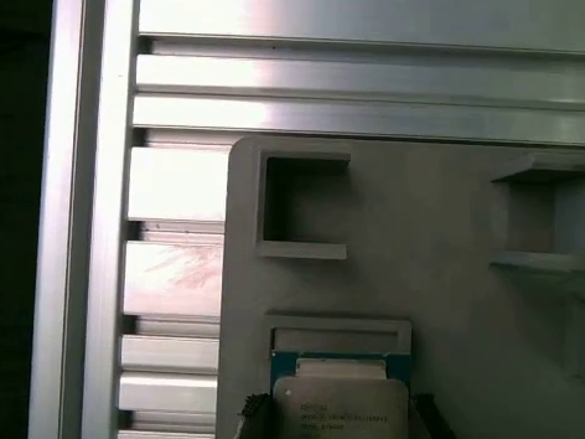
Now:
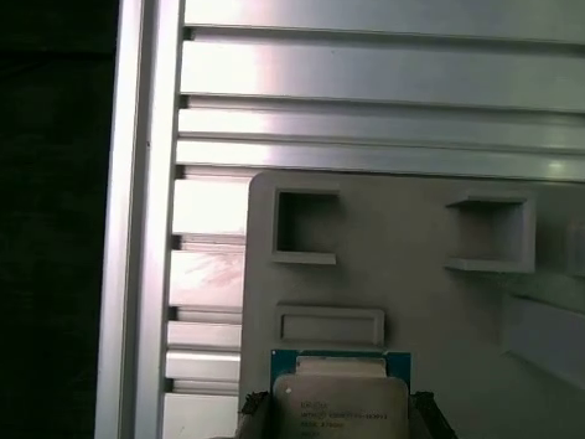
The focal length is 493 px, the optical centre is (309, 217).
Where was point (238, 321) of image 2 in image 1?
[215, 335]
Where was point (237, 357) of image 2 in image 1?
[213, 382]
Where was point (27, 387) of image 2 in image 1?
[8, 391]
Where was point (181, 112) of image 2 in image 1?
[140, 58]
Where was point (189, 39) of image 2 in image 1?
out of view
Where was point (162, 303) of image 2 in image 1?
[115, 311]
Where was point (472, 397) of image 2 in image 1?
[527, 436]
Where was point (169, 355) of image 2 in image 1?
[123, 379]
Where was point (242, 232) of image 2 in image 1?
[220, 217]
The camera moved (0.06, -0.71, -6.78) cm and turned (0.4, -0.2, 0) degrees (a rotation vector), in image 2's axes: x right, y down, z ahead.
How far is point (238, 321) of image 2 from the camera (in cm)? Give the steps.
Same point in image 1: (215, 335)
Lens distortion: small
With the camera's turn undone = (215, 335) rotated by (-0.4, 0.2, 0) degrees = (217, 339)
Shift in x = 217 - 238 = -21 px
Pixels from centre = 217 - 309 = -92 px
Depth = (focal length × move right - pixels from centre × move ahead) / shift = (493 × 0.06 - (-92) × (-6.78)) / (-21) = (29.58 - 623.76) / (-21) = -594.18 / (-21) = 28.3 cm
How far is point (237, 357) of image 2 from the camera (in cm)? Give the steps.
Same point in image 1: (213, 382)
Lens distortion: small
With the camera's turn undone = (213, 382) rotated by (-0.4, 0.2, 0) degrees = (215, 386)
Shift in y = 386 - 357 = 29 px
Pixels from centre = 386 - 217 = 169 px
Depth = (focal length × move down - pixels from centre × move ahead) / shift = (493 × (-0.71) - 169 × (-6.78)) / 29 = (-350.03 - (-1145.82)) / 29 = 795.79 / 29 = 27.4 cm
